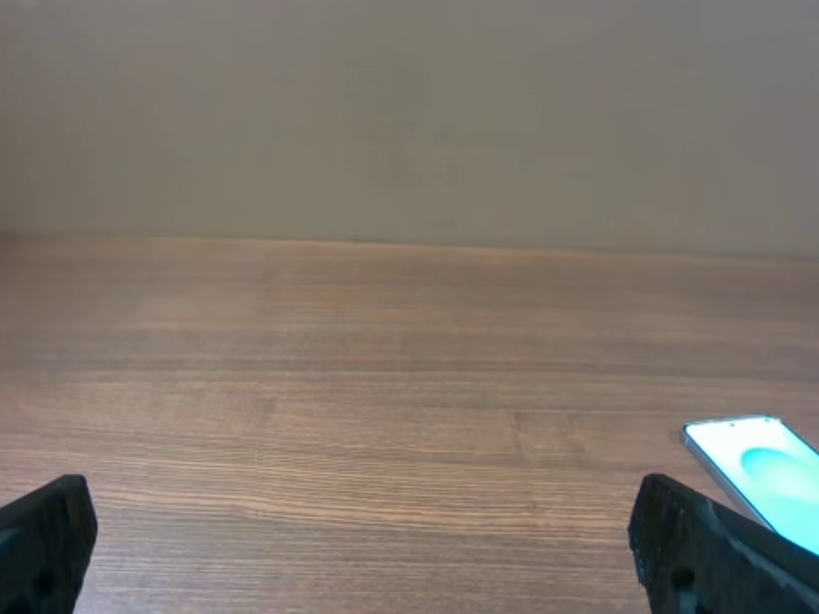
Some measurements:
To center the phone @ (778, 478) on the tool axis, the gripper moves 242 millimetres to the right and 159 millimetres down.
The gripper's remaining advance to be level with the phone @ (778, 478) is 174 millimetres.
